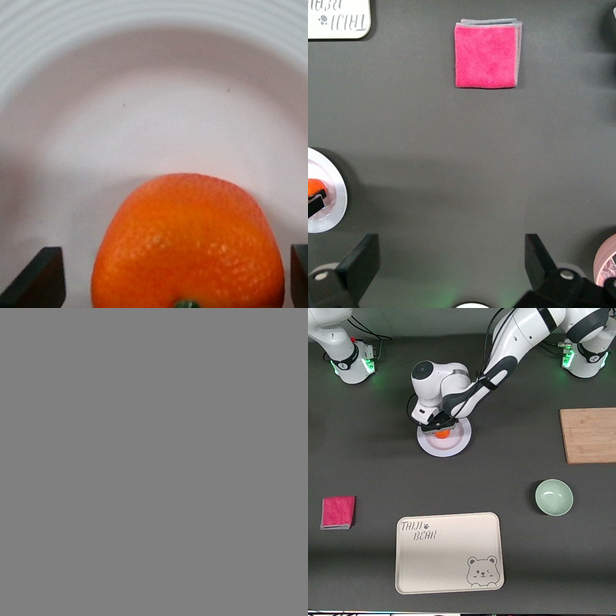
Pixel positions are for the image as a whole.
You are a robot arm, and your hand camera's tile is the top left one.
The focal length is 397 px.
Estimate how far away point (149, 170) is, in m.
0.169
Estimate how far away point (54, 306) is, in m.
0.141
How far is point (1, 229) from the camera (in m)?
0.159
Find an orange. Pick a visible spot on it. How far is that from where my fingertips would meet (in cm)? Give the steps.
Where the fingertips would meet: at (179, 272), depth ≈ 16.4 cm
Orange: at (188, 272), depth ≈ 12.1 cm
Forward = object depth - fingertip depth = 12.1 - 16.4 = -4.3 cm
Right of the fingertips ≈ 0.5 cm
Down from the fingertips ≈ -1.6 cm
Distance = √(forward² + right² + down²) = √((-4.3)² + 0.5² + (-1.6)²) = 4.6 cm
